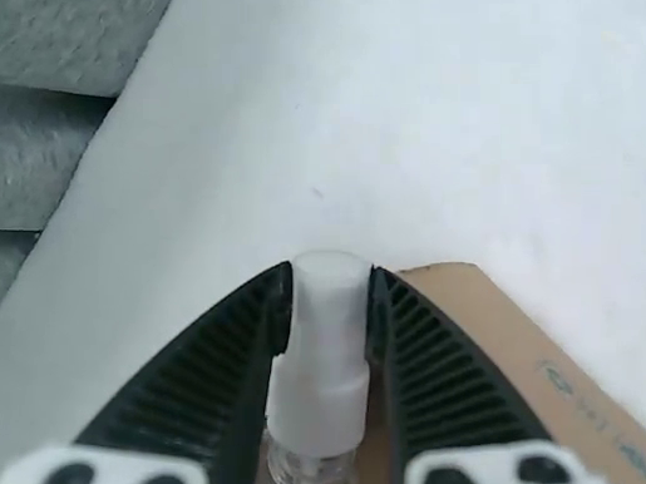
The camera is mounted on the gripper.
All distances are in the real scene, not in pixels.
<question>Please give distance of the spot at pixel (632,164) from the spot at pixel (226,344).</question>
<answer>0.116 m</answer>
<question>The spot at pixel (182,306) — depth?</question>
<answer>0.270 m</answer>
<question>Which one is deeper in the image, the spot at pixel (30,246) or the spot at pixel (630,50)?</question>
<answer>The spot at pixel (30,246)</answer>
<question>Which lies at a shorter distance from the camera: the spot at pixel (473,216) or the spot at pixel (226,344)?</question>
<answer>The spot at pixel (226,344)</answer>
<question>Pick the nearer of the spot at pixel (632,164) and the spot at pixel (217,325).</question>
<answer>The spot at pixel (217,325)</answer>
